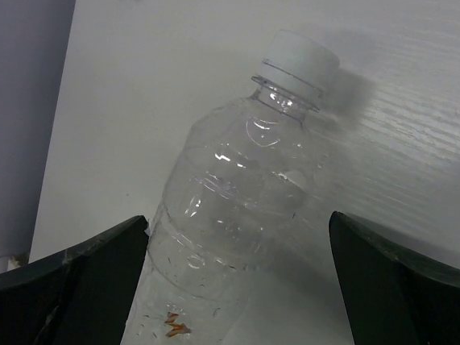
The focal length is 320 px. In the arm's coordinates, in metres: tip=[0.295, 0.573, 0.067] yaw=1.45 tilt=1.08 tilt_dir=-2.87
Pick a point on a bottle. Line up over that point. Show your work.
Bottle: at (238, 184)
Going straight down, the gripper lands at: (238, 221)
Offset right in the image ≈ 0.004 m
Offset up in the image ≈ 0.017 m
Image right, in the arm's axes = (cos(yaw), sin(yaw)) = (cos(1.45), sin(1.45)) = (0.121, 0.993)
Image up, in the arm's axes = (-sin(yaw), cos(yaw)) = (-0.993, 0.121)
Move = offset right × image right + offset up × image up = 0.004 × (0.121, 0.993) + 0.017 × (-0.993, 0.121) = (-0.016, 0.006) m
Target = tip + move = (0.295, 0.573) + (-0.016, 0.006) = (0.279, 0.579) m
Length of the move = √((-0.016)² + 0.006²) = 0.017 m
Lined up already (within 0.02 m)? 0.017 < 0.02, so yes
